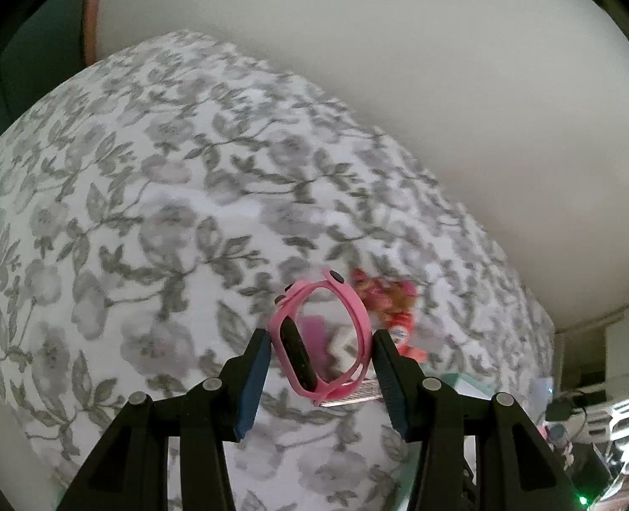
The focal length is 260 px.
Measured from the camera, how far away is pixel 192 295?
215 mm

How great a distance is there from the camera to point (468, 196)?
0.447 meters

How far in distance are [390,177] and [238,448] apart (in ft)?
1.315

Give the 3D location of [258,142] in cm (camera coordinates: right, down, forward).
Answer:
(-7.5, -14.9, 31.3)

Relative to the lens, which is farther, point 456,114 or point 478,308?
point 456,114

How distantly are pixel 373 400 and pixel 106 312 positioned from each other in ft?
0.918

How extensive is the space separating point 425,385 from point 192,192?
0.263 metres

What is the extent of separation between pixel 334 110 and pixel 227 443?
495 millimetres

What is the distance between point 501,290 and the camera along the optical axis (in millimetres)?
391

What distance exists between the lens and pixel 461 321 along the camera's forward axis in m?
0.318

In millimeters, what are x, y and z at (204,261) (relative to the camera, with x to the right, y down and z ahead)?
(-105, 5, 232)

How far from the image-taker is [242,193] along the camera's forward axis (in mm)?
273

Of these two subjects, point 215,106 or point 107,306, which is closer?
point 107,306

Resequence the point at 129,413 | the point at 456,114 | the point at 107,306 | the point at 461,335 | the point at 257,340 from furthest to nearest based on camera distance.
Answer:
the point at 456,114, the point at 461,335, the point at 107,306, the point at 257,340, the point at 129,413

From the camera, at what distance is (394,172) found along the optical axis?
1.276 feet

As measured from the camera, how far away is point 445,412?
5.8 centimetres

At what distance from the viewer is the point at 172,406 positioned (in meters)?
0.067

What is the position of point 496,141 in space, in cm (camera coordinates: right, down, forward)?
(32.9, -21.5, 35.1)

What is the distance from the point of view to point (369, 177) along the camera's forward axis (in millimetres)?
360

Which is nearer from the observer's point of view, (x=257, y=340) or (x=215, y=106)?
(x=257, y=340)

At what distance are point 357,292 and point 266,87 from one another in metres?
0.371

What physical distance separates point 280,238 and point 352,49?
392mm

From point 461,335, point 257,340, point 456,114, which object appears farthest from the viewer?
point 456,114
